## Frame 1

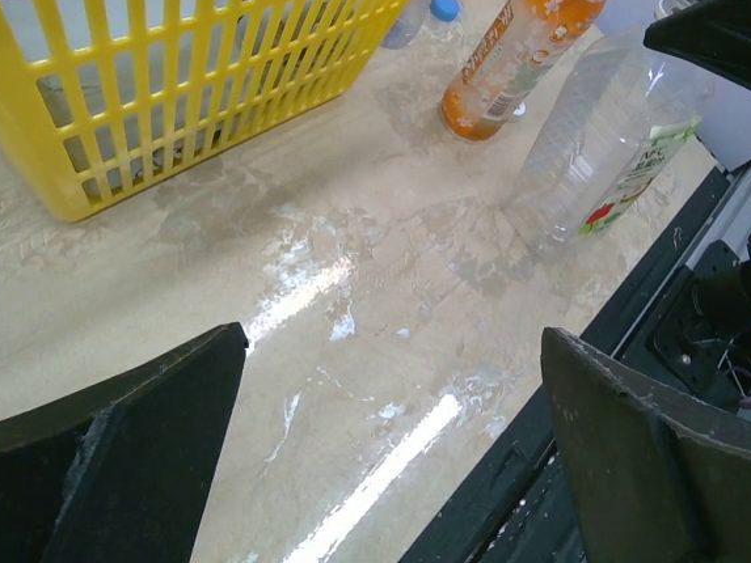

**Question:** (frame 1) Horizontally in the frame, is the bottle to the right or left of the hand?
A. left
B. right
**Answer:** B

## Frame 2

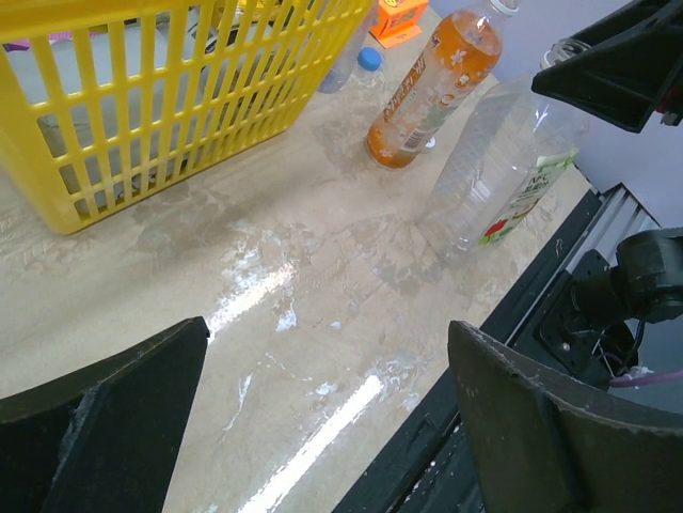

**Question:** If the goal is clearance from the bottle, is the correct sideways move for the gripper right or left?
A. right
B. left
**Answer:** B

